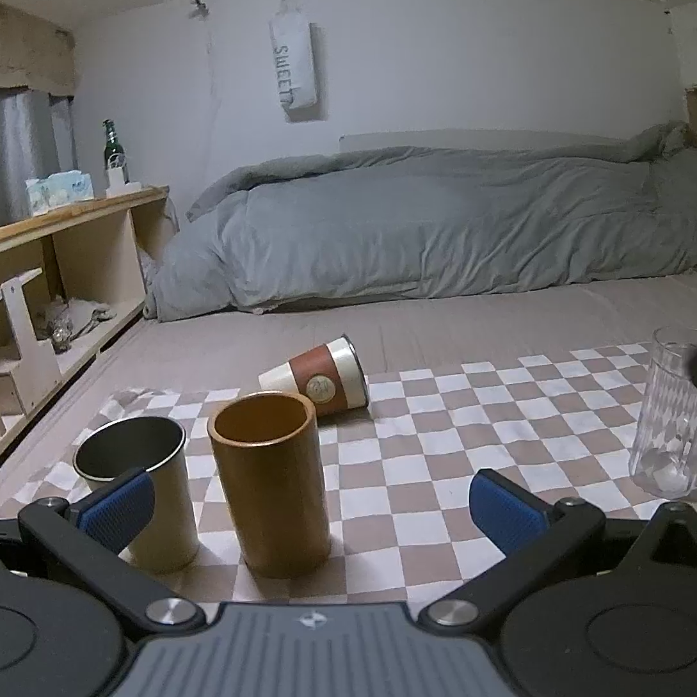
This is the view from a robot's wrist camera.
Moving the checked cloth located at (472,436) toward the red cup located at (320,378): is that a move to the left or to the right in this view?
Left
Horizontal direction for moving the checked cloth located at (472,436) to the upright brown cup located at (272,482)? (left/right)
Left
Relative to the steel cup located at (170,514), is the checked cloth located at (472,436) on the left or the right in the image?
Right
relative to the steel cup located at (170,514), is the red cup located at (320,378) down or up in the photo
Up
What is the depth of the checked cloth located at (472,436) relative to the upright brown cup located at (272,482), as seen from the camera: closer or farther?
Farther
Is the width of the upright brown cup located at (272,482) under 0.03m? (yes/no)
No
